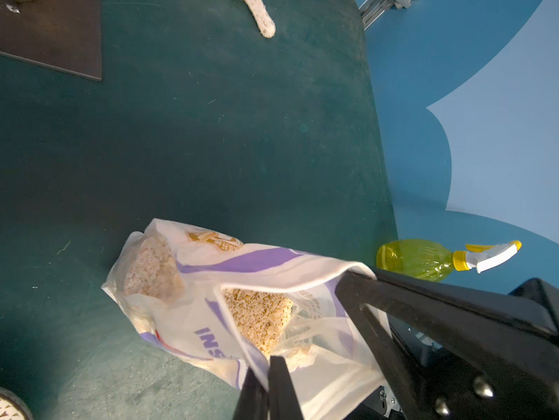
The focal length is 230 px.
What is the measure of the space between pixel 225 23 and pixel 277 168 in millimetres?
203

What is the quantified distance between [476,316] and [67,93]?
346mm

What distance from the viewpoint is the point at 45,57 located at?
223mm

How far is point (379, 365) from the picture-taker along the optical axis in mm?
108

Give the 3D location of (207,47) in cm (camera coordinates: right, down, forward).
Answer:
(-9.8, -20.2, 32.6)

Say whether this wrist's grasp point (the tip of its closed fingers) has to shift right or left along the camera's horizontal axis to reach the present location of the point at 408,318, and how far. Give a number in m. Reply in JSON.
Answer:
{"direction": "right", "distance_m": 0.055}

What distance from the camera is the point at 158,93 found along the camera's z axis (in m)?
0.280

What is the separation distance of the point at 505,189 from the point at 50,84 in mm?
649

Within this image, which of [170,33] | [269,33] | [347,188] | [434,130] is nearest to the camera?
[170,33]

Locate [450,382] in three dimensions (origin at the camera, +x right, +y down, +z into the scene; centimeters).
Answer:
(6.6, 6.2, 8.9)

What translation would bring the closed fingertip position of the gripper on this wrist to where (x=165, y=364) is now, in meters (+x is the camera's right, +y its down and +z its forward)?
(-0.122, 0.100, 0.150)

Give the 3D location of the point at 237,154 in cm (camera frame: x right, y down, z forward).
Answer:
(-5.9, -7.1, 32.9)

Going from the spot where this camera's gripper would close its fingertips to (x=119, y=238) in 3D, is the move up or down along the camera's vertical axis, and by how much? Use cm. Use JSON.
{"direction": "up", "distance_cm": 2.9}

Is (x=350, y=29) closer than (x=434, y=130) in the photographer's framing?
No

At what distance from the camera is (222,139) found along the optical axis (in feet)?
1.047

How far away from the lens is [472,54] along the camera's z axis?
1.460ft

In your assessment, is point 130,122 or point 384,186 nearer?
point 130,122

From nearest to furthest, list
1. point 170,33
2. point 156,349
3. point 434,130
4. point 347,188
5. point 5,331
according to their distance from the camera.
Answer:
point 5,331, point 156,349, point 170,33, point 347,188, point 434,130

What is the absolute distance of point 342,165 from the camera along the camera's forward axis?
45.7cm

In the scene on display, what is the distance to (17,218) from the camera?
0.195 m

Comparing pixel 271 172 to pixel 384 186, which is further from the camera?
pixel 384 186

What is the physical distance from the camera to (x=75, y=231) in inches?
8.50

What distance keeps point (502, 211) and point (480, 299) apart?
46.6cm

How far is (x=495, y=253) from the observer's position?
0.383 meters

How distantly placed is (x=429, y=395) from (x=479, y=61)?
54.3cm

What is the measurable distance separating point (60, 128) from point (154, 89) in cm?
10.3

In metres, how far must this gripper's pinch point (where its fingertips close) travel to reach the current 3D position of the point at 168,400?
0.232
